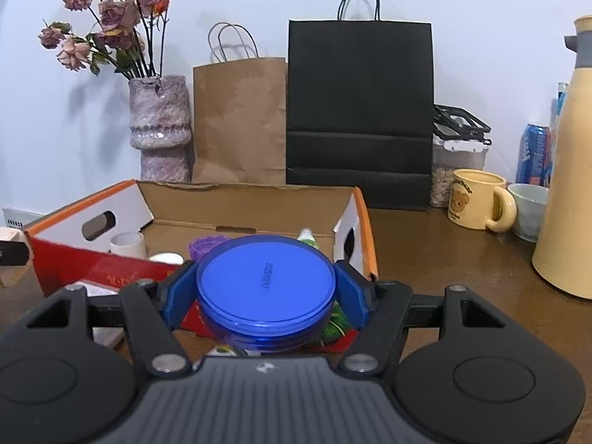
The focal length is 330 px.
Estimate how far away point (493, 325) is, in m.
0.064
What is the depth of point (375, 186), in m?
0.548
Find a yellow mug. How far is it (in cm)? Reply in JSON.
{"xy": [481, 202], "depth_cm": 42.6}
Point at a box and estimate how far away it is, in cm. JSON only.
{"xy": [220, 206], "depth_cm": 46.6}
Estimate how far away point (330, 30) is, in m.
0.511
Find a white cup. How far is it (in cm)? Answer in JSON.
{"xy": [127, 244], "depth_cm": 36.1}
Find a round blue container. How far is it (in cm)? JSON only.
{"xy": [264, 290], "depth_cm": 12.1}
